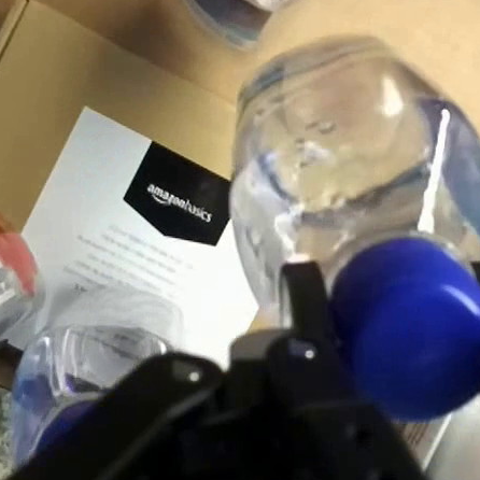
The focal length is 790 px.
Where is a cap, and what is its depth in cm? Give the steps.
Position in the image: (418, 325)
Opposite edges: (389, 241), (446, 413)
Size in the image = sqrt((446 - 389)^2 + (413 - 241)^2) = 181 px
Actual size: about 3.4 cm
Depth = focal length * actual size / size in the image = 790 * 3.4 / 181 = 14.8 cm
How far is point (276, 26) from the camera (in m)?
0.44
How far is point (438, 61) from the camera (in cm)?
44.9
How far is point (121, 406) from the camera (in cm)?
11.1
